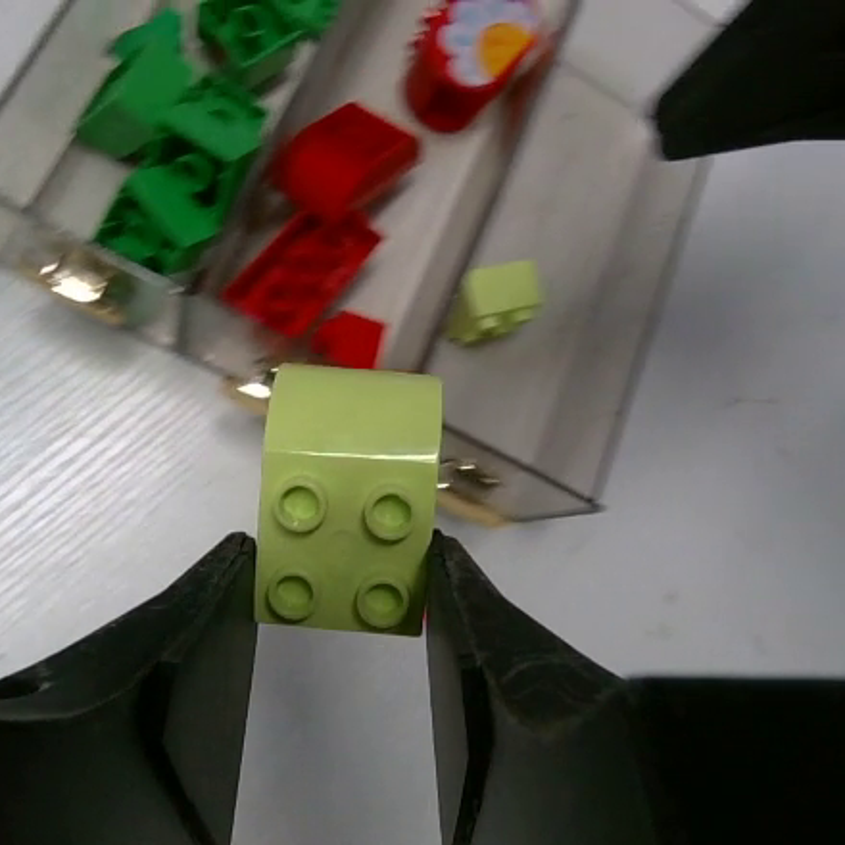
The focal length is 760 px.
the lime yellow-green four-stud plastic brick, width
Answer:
around 3.3 centimeters
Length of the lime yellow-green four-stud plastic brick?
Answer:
around 5.0 centimeters
